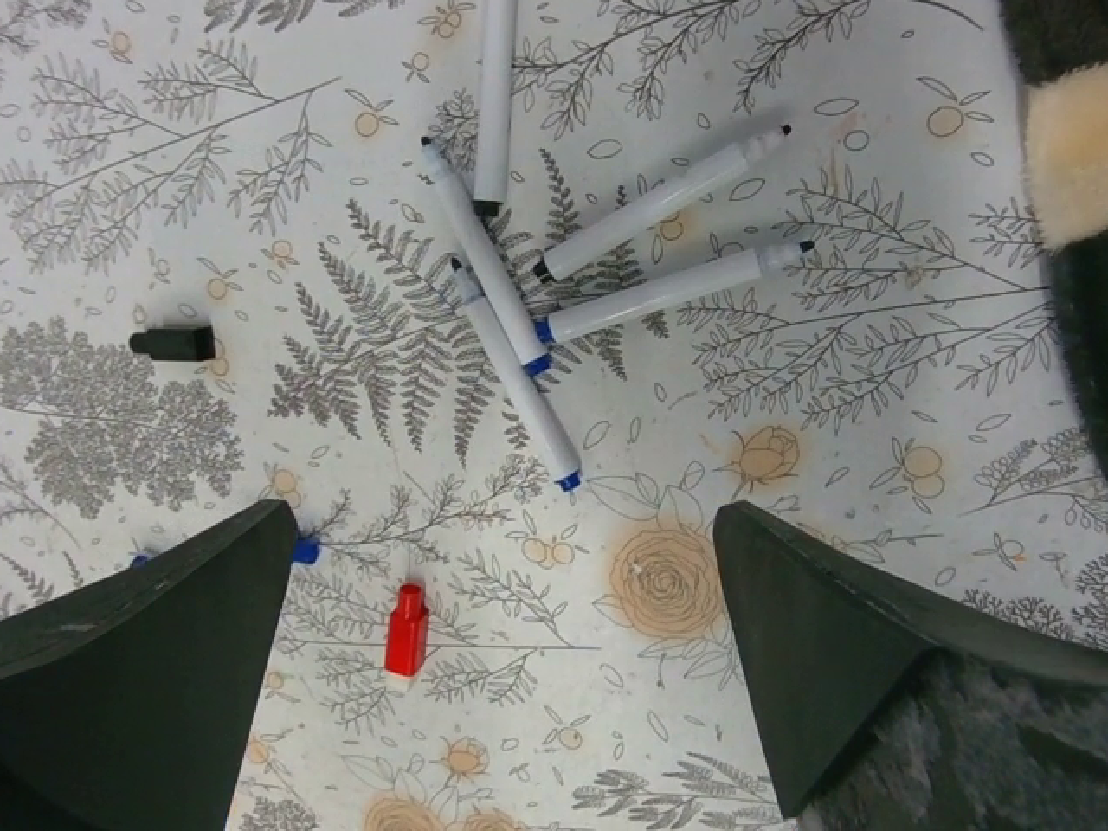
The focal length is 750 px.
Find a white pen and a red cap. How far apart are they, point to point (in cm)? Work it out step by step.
White pen: at (722, 168), depth ≈ 21.7 cm
Red cap: at (411, 613), depth ≈ 28.5 cm
Difference in the image plane ≈ 17.7 cm
Depth difference = 28.5 - 21.7 = 6.8 cm
Straight-line distance = √(difference in the image plane² + depth difference²) = √(17.7² + 6.8²) = 19.0 cm
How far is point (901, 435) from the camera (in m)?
0.225
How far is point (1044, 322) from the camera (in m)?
0.207
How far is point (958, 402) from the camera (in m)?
0.218
